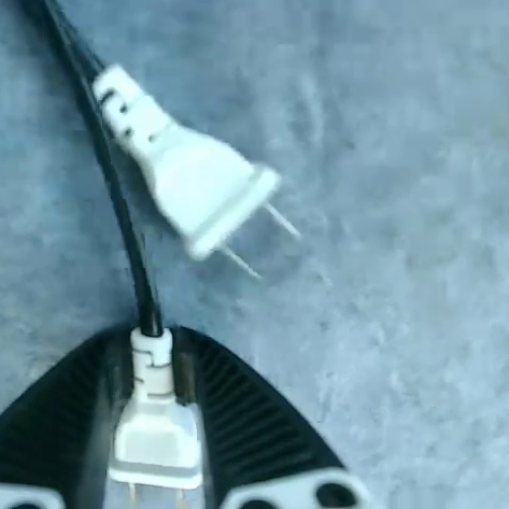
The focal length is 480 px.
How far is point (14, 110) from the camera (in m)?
0.096
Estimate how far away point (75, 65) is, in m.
0.094
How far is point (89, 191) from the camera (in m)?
0.104
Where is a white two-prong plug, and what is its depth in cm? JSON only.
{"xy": [207, 188], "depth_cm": 9.8}
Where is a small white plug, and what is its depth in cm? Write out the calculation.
Pixel: (156, 441)
Edge pixels: (154, 484), (169, 330)
Span in the image = sqrt((169 - 154)^2 + (484 - 330)^2) = 155 px
Real span: about 3.8 cm
Distance from the camera = focal length * real span / span in the image = 480 * 3.8 / 155 = 11.8 cm
